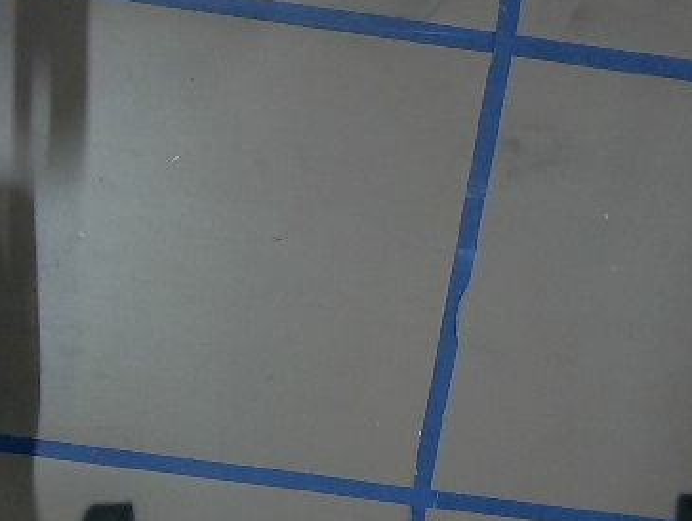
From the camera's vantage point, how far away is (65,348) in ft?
1.481

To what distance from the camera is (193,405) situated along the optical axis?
1.508 feet

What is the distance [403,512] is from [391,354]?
8.9 cm

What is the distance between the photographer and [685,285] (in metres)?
0.442

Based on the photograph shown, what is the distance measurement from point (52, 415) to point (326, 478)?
0.478 ft

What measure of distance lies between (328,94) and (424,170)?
5.9 cm

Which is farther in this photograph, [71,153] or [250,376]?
[250,376]

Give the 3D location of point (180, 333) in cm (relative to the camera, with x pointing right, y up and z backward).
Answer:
(-8.4, -3.6, -44.9)

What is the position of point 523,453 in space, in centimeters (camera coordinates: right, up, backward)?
(9.2, -10.0, -46.8)

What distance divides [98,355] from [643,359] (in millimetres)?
277

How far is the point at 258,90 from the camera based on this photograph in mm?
415

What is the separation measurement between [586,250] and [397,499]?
16.3 cm

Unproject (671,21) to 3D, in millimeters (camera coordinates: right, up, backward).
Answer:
(153, 112, -407)

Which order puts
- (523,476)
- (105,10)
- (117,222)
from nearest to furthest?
(105,10), (117,222), (523,476)

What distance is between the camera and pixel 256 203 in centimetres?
43.1

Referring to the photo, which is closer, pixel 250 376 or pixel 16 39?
pixel 16 39

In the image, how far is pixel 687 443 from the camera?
0.466m

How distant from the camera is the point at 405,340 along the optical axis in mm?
450

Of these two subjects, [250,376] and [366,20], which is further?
[250,376]

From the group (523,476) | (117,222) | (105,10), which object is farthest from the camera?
(523,476)

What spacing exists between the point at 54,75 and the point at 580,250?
26.9 centimetres

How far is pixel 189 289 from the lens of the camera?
443 millimetres

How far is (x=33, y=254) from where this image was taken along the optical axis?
43.8 centimetres
